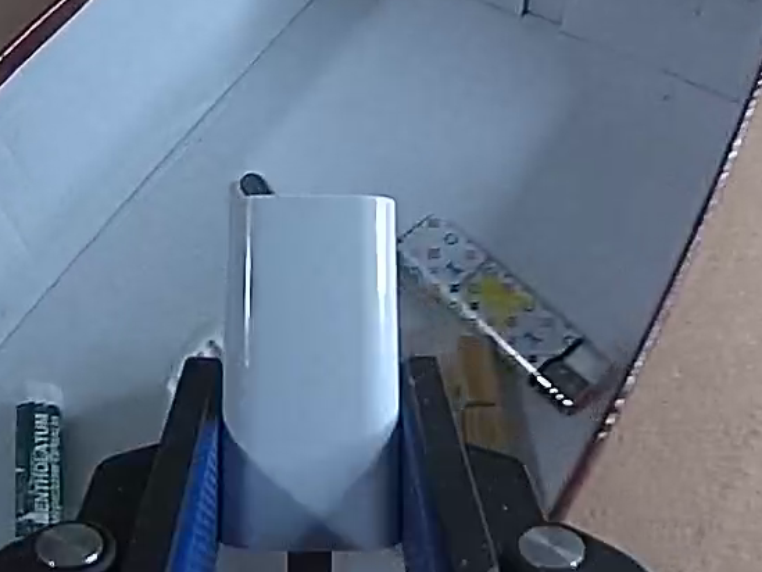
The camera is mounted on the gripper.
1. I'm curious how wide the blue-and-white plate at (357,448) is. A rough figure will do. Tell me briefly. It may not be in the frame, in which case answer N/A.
N/A
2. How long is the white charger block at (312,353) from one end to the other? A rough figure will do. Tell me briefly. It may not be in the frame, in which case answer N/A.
close to 5cm
